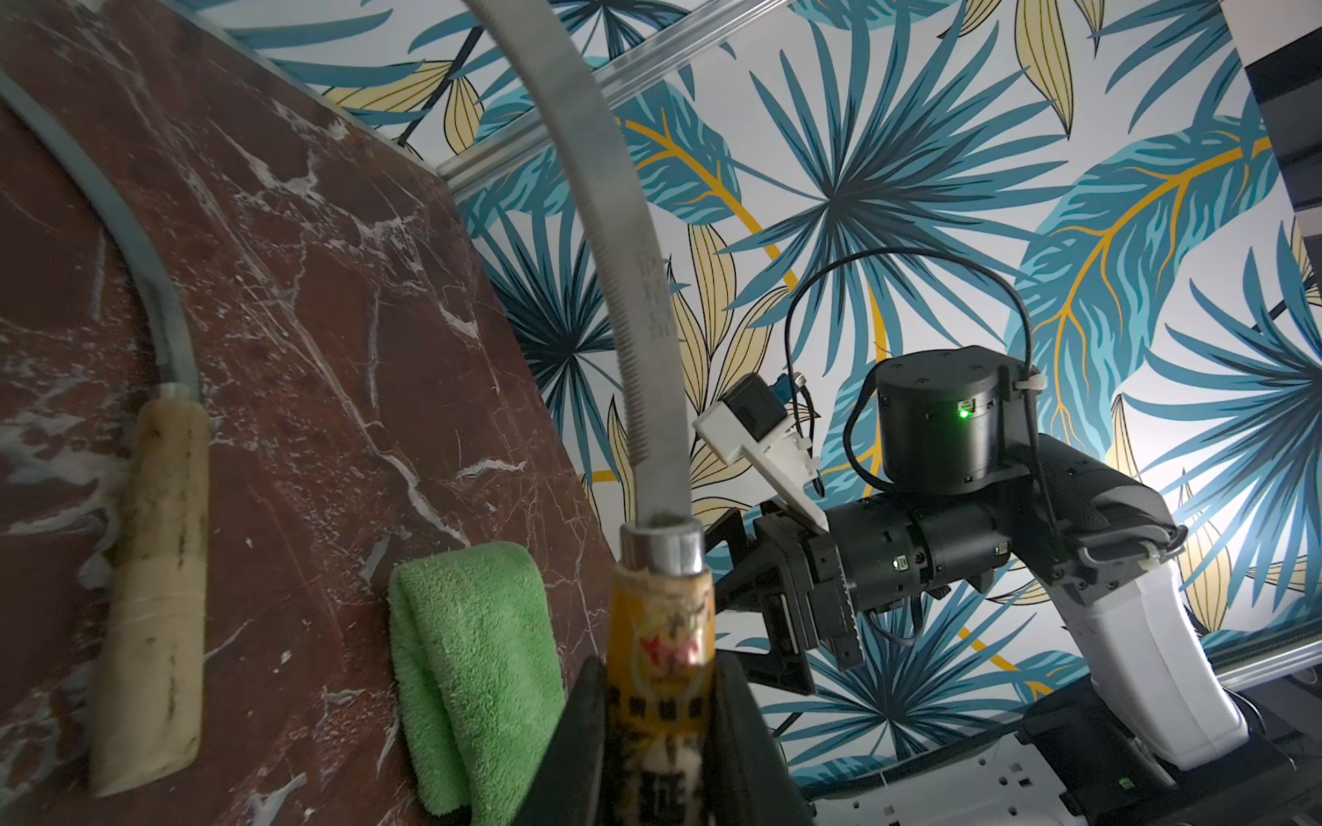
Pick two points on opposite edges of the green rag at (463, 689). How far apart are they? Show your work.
Actual size ≈ 9.0 cm
Endpoints: (400, 700), (560, 674)
Apparent size = √((560 − 400)² + (700 − 674)²) = 162 px
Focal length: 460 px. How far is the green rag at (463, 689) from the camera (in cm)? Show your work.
Depth = focal length × actual size / apparent size = 460 × 9.0 / 162 = 25.6 cm
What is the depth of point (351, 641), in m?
0.24
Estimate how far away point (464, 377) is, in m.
0.45
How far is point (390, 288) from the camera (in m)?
0.40
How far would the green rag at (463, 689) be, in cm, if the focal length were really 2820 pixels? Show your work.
Depth = focal length × actual size / apparent size = 2820 × 9.0 / 162 = 156.7 cm
